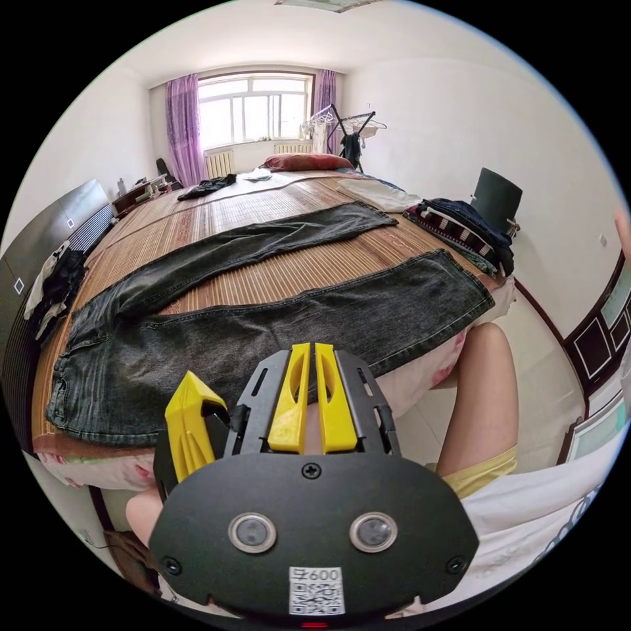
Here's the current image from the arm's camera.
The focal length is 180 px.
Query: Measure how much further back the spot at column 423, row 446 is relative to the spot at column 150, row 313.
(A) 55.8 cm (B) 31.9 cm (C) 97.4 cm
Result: (B)
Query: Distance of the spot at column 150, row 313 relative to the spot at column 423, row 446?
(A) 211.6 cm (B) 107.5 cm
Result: (B)
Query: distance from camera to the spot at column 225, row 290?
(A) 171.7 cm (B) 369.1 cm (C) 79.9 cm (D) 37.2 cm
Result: (D)
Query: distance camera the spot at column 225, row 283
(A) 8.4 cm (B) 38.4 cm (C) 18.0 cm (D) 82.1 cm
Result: (B)
